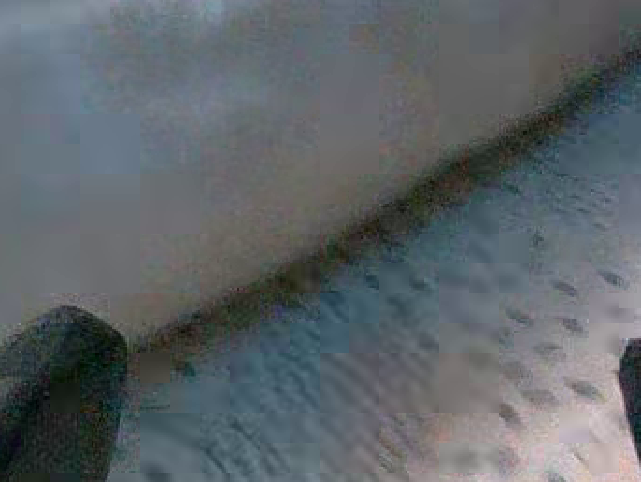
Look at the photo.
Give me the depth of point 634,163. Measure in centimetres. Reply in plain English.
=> The distance between the camera and point 634,163 comes out to 28.4 cm.
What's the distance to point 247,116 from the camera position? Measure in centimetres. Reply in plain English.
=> The range from the camera to point 247,116 is 17.8 cm.
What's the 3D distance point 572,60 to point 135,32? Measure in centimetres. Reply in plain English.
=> Between point 572,60 and point 135,32, the distance is 18.0 cm.
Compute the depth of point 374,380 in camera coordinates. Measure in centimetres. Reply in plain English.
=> From the lens, point 374,380 is about 21.8 cm away.
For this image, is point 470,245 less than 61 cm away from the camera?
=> yep
